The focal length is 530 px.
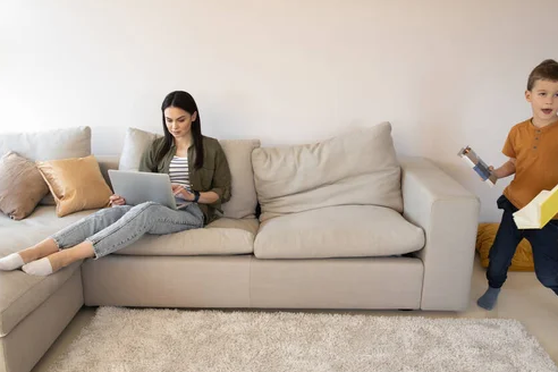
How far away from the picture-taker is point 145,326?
2.55 m

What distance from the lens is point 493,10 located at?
10.8 ft

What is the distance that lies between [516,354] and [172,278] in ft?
5.34

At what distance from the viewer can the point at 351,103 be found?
3.43 metres

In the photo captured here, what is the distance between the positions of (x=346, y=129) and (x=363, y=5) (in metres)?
0.78

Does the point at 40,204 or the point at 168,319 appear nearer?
the point at 168,319

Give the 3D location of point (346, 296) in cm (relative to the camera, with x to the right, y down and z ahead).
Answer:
(34, 55, 268)

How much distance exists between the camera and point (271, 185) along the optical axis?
10.2 feet

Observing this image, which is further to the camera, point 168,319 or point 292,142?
point 292,142

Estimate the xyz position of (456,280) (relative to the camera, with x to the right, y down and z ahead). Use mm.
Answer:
(880, 469, 2661)

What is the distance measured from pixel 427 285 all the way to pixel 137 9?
2.35 m

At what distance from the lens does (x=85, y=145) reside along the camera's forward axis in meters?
3.16

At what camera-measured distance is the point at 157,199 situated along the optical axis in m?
2.71

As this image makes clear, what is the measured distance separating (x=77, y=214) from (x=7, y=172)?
48 centimetres

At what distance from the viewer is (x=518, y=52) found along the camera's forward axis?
11.0ft

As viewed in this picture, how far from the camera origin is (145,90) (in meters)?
3.40

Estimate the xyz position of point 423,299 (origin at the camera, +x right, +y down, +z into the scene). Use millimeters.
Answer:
(724, 571, 2688)

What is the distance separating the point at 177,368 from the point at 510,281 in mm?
2019

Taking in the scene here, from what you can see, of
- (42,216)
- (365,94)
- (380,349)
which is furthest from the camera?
(365,94)

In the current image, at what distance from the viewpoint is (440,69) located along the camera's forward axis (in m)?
3.37

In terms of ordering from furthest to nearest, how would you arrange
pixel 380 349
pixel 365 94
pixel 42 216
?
pixel 365 94 > pixel 42 216 > pixel 380 349

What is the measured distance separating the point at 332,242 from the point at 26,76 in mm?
2274

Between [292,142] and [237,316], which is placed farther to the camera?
[292,142]
